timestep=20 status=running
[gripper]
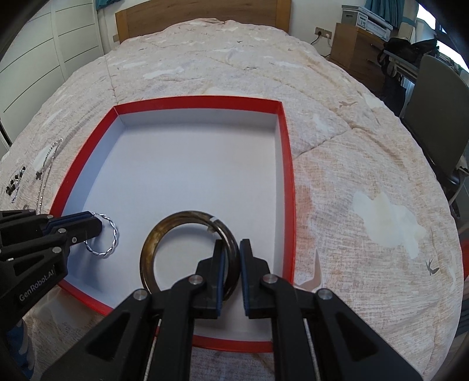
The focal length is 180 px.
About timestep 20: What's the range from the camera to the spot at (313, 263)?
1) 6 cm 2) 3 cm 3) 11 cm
3
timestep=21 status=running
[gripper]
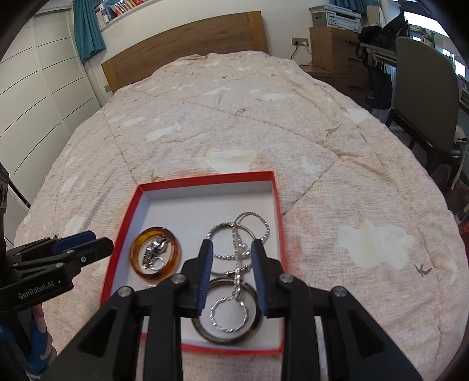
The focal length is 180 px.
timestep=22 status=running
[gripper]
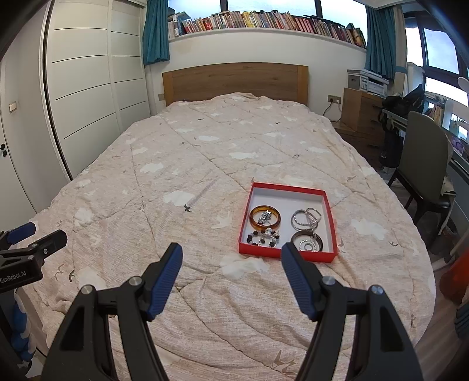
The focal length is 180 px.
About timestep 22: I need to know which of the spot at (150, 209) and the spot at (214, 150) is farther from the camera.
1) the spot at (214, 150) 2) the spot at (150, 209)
1
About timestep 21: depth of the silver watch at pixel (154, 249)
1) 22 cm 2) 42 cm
1
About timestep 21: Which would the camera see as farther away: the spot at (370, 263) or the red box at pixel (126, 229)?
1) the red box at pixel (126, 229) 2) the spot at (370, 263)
1
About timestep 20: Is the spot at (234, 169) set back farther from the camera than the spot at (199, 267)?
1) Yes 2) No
1
